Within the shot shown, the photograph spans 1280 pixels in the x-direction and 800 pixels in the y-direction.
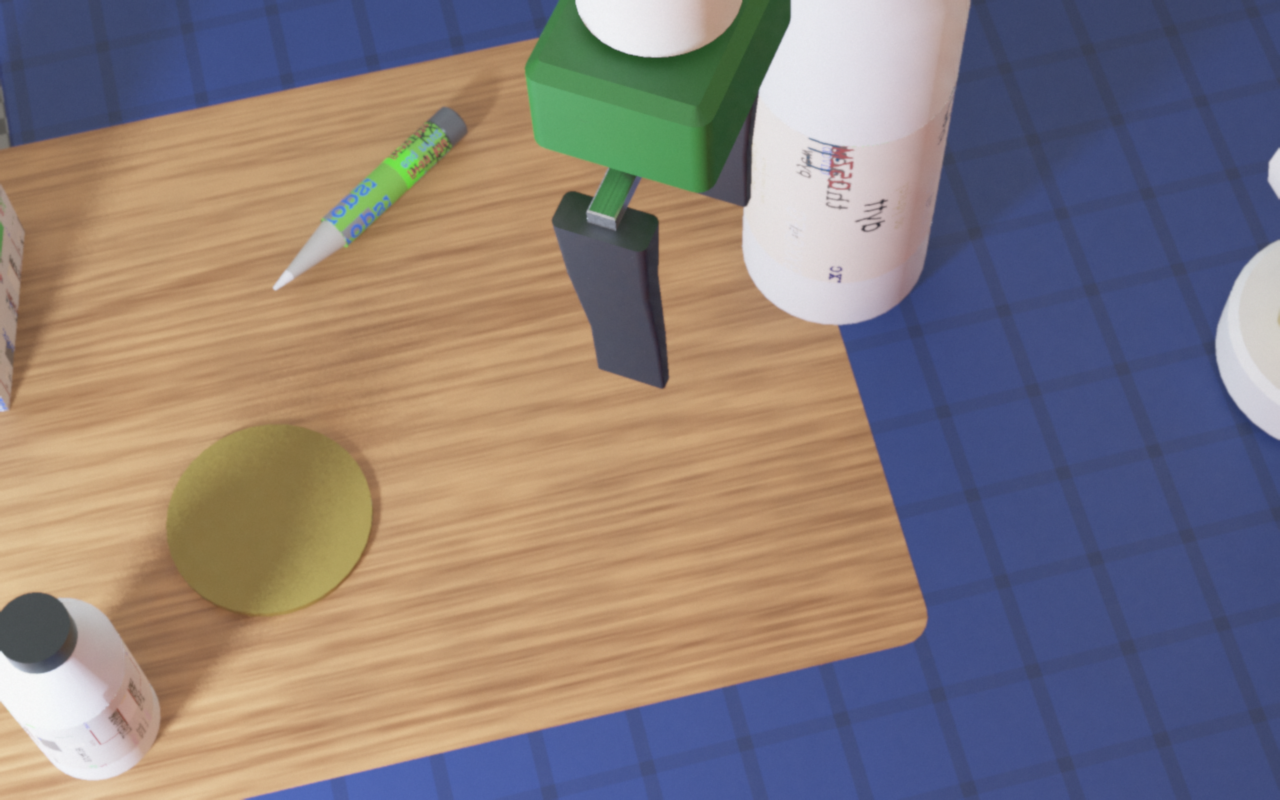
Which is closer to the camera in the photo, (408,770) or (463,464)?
(408,770)

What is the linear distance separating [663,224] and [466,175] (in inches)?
3.97

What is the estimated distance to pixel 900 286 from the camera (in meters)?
1.077

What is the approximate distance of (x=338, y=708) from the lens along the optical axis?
100.9 cm

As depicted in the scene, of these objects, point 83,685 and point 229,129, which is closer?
point 83,685

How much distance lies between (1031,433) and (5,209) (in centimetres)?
49.2

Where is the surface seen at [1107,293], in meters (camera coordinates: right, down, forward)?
(0.222, -0.051, 1.093)

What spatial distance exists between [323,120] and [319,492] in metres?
0.205

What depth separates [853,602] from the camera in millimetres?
1026

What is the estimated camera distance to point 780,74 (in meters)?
0.928

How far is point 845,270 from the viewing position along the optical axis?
3.418 feet

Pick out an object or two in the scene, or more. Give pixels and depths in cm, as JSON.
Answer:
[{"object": "coaster", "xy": [269, 520], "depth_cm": 104.6}, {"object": "marker", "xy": [380, 190], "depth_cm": 110.7}]

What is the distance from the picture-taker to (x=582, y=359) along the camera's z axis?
108.3cm

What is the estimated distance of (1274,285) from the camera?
3.455ft

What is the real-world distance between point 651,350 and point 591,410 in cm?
35.6

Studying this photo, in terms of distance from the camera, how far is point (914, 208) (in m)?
1.016

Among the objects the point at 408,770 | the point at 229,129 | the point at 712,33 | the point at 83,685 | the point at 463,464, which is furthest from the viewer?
the point at 229,129

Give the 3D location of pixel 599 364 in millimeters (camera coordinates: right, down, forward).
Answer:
(-13, -11, 740)
